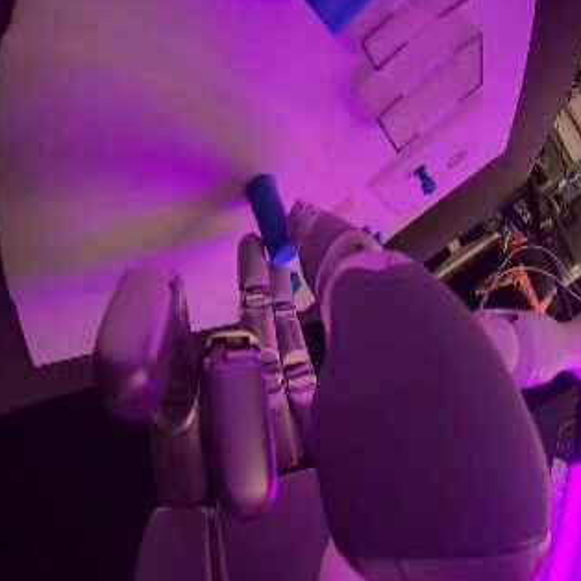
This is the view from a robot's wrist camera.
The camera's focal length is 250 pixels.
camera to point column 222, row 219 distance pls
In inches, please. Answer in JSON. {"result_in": 6.2}
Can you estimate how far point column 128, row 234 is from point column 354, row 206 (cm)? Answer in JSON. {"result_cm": 17.6}
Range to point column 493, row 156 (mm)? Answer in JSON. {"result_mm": 239}
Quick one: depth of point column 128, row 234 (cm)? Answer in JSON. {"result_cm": 12.4}
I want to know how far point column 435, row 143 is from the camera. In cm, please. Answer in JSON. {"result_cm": 16.7}
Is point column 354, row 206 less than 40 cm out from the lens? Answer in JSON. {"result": true}
